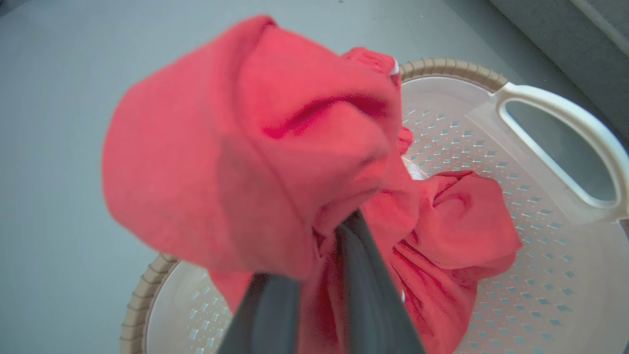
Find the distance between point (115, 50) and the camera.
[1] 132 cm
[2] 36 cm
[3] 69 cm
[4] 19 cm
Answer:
[2] 36 cm
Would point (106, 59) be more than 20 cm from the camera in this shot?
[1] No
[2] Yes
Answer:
[2] Yes
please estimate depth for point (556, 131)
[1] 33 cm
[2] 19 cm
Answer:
[1] 33 cm
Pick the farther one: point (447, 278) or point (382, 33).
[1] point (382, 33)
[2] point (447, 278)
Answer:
[1] point (382, 33)
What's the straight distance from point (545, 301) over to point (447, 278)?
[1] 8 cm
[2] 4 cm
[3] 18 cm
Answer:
[1] 8 cm
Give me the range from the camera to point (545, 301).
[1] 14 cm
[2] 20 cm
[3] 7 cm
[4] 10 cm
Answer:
[2] 20 cm
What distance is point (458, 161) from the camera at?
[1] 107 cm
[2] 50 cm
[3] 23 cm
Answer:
[3] 23 cm
